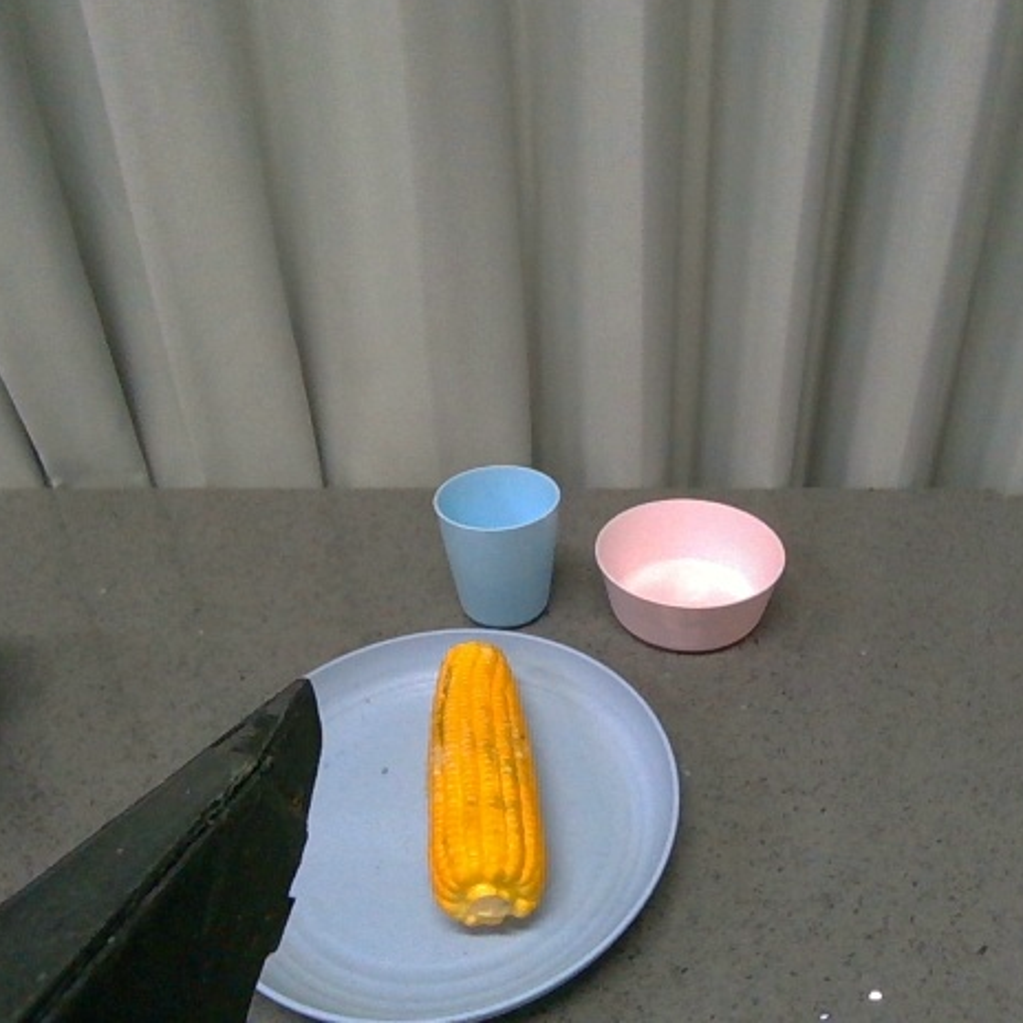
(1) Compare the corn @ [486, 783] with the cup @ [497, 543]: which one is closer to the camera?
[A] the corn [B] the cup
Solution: A
